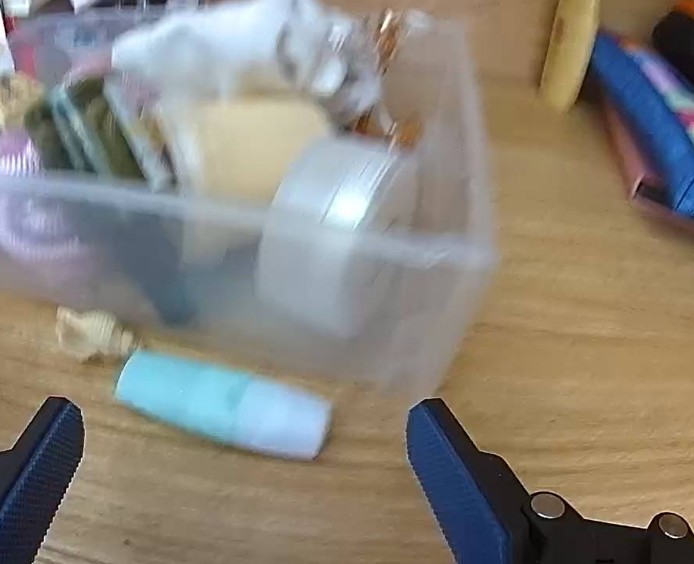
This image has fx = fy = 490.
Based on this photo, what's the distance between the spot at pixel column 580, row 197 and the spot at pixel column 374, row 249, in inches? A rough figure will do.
8 inches
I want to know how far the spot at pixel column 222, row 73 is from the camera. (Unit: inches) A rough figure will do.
7 inches
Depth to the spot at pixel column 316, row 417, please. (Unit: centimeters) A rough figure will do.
15 centimeters
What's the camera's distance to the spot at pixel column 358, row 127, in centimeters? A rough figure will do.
24 centimeters
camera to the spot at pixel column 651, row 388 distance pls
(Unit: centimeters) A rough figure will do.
18 centimeters
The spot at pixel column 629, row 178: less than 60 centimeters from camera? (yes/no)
Yes
